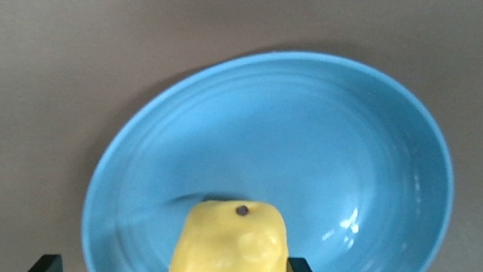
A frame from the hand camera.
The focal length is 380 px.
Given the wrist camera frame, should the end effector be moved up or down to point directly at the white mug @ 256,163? not found
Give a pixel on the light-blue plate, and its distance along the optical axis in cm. 357,144, 20.9 centimeters
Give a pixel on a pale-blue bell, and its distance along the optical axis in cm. pale-blue bell not visible
